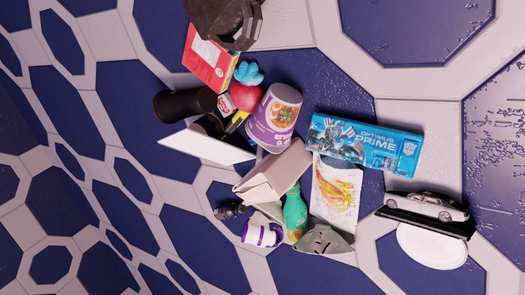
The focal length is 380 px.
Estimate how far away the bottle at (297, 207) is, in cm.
108.2
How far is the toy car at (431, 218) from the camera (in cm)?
80.5
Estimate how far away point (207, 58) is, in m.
0.96
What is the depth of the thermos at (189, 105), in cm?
109.5
